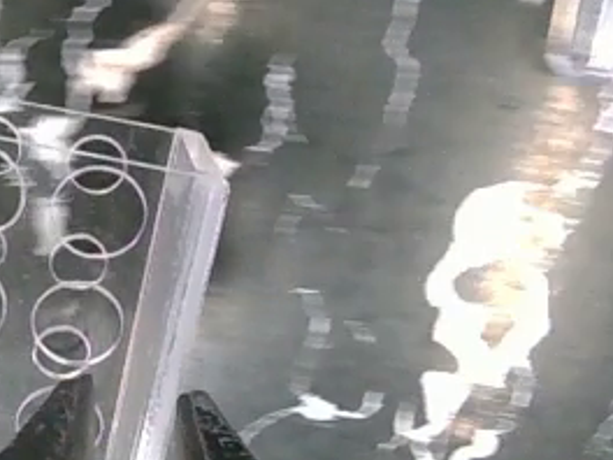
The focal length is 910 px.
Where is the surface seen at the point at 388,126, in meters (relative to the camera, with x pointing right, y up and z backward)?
(0.015, 0.019, -0.175)

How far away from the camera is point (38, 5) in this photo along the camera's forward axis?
6.04 inches

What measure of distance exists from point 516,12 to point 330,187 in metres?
0.045

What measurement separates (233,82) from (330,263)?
41 millimetres

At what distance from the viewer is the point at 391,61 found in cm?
17.1

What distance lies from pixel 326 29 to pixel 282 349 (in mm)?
64

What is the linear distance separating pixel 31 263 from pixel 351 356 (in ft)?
0.224

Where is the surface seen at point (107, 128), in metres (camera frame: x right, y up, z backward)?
(-0.036, 0.018, -0.163)

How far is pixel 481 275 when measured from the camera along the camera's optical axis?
0.190 metres

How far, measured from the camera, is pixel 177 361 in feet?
0.592

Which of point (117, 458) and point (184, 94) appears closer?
point (184, 94)

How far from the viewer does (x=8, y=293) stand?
6.63 inches

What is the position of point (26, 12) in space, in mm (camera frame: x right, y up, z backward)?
(-48, 38, -153)

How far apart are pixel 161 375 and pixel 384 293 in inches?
1.88

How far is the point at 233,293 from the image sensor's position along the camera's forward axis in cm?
17.9

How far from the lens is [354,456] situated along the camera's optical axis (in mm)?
198

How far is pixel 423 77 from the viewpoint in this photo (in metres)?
0.173

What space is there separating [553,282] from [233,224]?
68mm

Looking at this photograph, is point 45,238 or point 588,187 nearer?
point 45,238

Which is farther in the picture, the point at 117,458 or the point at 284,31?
the point at 117,458

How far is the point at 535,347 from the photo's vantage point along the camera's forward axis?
0.651 feet
